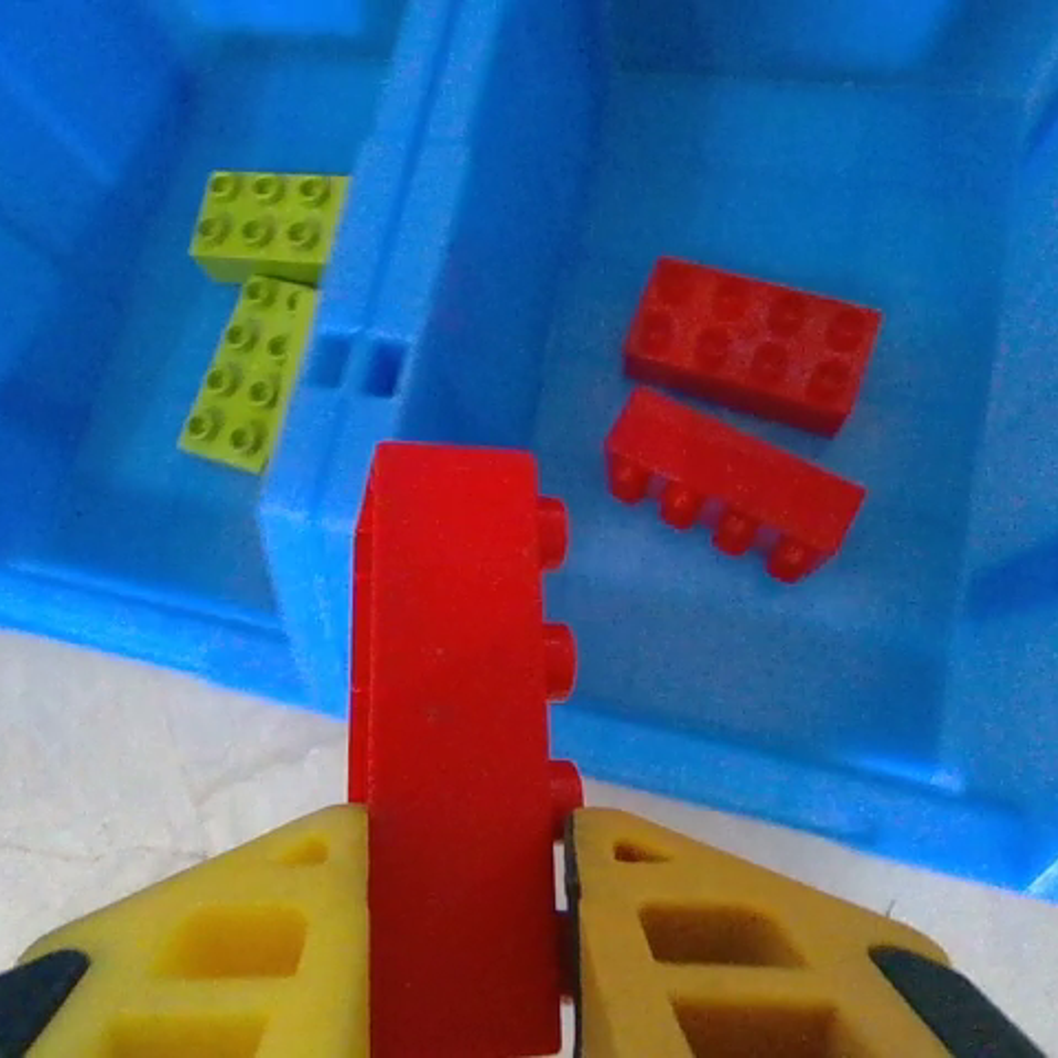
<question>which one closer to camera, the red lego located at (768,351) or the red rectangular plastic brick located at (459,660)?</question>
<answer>The red rectangular plastic brick, it seems.</answer>
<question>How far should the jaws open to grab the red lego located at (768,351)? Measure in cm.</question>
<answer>I'd estimate 4 centimeters.</answer>
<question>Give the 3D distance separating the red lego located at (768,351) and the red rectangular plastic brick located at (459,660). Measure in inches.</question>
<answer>Straight line: 7 inches.</answer>
